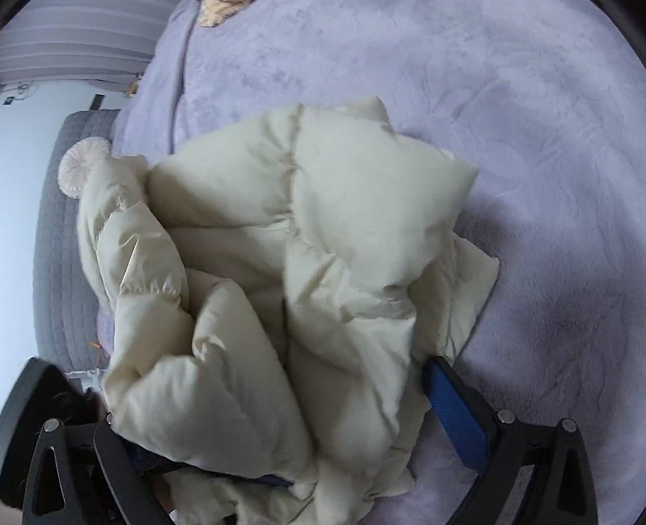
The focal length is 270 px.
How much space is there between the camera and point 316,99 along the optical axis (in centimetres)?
19.2

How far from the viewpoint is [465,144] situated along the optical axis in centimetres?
12.2

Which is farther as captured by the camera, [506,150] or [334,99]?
[334,99]

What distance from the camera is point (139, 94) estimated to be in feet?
2.48

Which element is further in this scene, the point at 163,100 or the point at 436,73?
the point at 163,100

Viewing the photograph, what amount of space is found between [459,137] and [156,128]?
0.61 m

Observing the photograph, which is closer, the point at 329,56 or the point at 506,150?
the point at 506,150

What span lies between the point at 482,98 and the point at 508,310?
0.12m

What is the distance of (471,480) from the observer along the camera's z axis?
96 mm

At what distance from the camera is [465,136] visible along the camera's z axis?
0.397 feet

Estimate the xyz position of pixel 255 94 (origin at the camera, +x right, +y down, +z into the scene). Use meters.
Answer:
(-0.070, -0.184, 0.246)

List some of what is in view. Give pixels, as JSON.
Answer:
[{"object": "cream puffer jacket", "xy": [299, 257]}, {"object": "round pale cushion", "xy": [83, 167]}, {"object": "grey quilted sofa", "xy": [56, 257]}, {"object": "bed", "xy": [534, 140]}]

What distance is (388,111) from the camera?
0.15m

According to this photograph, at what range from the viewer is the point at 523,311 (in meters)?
0.10

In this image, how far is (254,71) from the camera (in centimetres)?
24.8

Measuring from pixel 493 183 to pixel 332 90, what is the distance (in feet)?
0.46

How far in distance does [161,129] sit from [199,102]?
0.17 metres

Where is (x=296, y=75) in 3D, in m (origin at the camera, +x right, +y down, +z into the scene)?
(-0.021, -0.175, 0.206)
